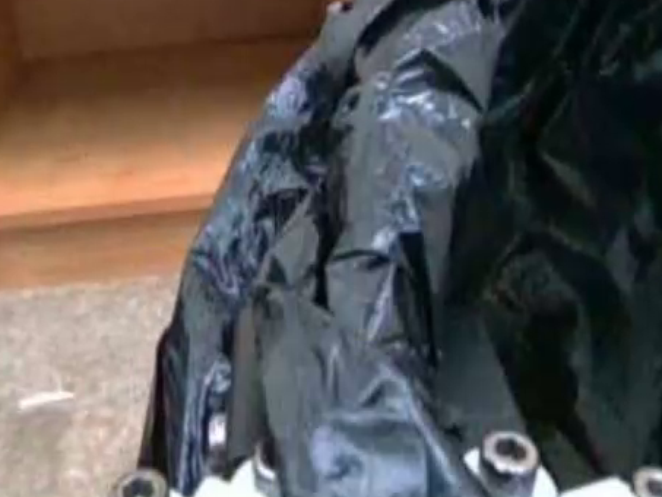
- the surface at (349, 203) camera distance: 111 millimeters
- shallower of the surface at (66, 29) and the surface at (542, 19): The surface at (542, 19)
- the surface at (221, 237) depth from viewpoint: 147 millimeters
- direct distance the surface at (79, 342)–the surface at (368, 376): 594 millimeters
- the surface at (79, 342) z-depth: 636 millimeters
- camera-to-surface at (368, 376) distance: 94 millimeters
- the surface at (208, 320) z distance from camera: 137 millimeters
